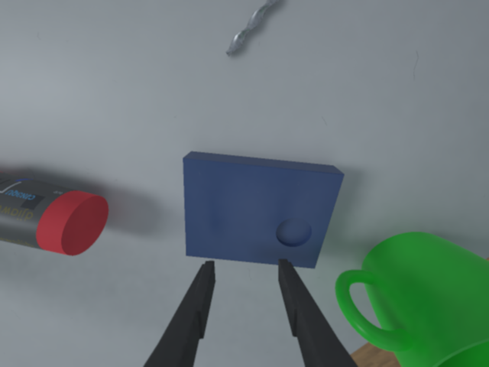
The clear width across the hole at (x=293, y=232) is 26 mm.
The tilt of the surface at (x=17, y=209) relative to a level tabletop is 43°.
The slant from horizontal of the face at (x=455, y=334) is 90°.
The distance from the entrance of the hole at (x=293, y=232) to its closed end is 4 mm.
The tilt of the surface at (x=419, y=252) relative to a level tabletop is 82°.
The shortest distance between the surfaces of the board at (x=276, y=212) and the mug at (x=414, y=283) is 17 mm.
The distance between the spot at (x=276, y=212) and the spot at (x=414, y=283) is 96 mm.
